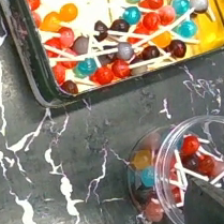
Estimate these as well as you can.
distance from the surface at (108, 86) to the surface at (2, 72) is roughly 0.08 m
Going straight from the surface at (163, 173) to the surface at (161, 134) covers 0.06 m.
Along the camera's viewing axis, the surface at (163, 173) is 0.31 m out.
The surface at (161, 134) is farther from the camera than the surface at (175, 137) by 0.05 m.
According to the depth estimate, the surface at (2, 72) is 0.33 m from the camera.
